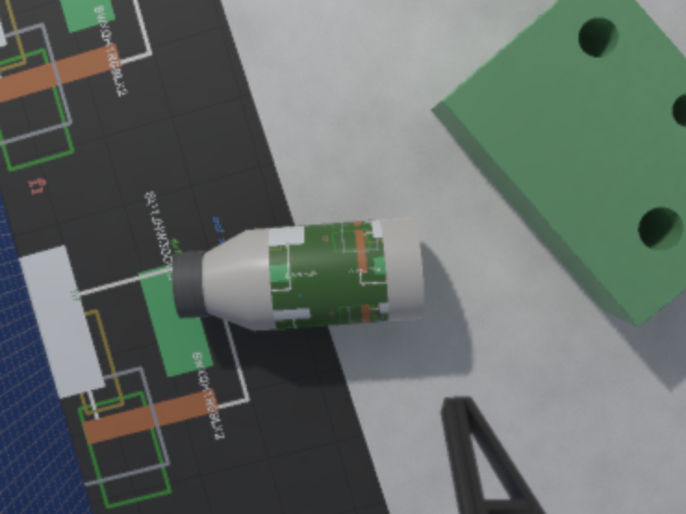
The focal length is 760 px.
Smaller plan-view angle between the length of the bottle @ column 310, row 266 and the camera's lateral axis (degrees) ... 4 deg
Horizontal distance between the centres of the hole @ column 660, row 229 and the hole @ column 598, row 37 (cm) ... 8 cm
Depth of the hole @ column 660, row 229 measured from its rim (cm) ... 4 cm
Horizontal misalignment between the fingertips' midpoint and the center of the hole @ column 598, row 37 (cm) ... 16 cm
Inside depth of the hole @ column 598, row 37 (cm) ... 3 cm
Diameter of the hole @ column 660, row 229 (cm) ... 2 cm
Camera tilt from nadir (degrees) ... 6 deg
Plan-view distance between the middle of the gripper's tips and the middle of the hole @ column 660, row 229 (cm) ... 16 cm
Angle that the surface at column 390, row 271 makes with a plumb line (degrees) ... 85 deg
